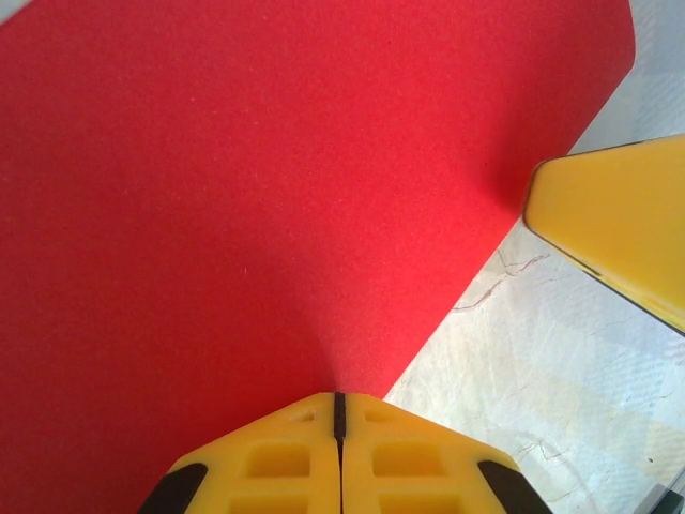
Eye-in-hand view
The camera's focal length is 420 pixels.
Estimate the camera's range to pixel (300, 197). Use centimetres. Roughly 7.6 centimetres.
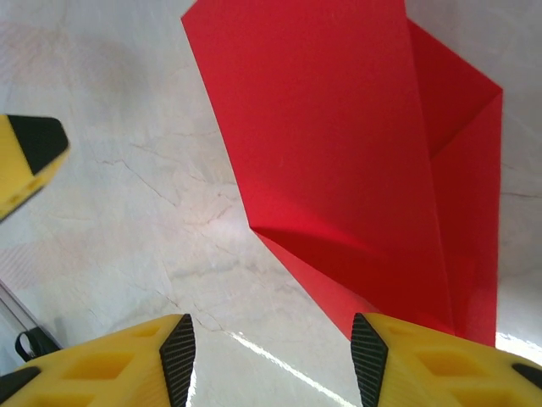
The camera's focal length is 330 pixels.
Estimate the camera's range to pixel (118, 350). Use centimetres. Roughly 7.0 centimetres.
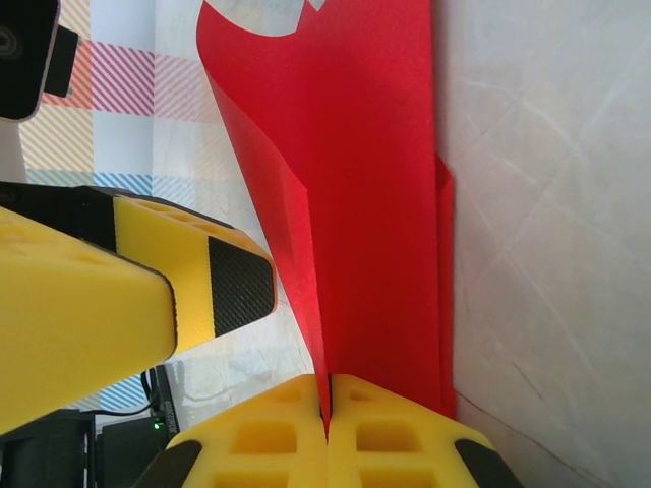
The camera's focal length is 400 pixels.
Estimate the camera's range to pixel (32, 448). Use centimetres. Roughly 34.0 centimetres.
